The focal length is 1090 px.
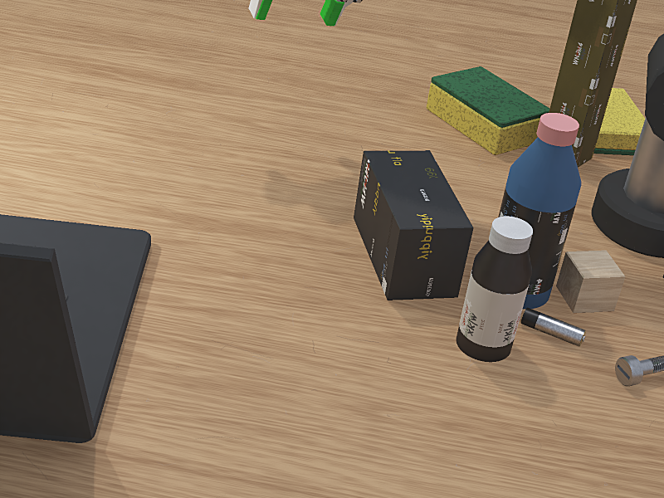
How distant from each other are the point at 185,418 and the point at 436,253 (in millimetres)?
248

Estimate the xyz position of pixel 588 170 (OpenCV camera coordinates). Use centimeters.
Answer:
(26.3, -8.0, 111.4)

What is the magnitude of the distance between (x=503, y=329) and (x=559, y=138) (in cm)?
15.2

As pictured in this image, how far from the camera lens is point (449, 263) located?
88.1cm

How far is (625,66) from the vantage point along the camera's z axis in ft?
4.42

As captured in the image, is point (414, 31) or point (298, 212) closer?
point (298, 212)

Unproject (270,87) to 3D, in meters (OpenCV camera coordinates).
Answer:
(-0.066, -0.176, 1.187)

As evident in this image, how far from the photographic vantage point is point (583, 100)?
106.3cm

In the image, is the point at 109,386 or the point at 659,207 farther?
the point at 659,207

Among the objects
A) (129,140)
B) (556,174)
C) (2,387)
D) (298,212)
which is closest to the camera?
(2,387)

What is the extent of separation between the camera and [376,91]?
1208 millimetres

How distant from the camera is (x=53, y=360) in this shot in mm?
621

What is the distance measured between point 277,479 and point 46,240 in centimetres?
30.4

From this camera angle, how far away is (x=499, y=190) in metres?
1.06

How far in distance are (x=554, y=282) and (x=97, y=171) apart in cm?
42.4

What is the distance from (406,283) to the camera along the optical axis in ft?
2.90

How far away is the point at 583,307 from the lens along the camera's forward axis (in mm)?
903

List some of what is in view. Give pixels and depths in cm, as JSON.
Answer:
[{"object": "bolt", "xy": [637, 368], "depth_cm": 82.2}, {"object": "block", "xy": [590, 281], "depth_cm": 88.8}]
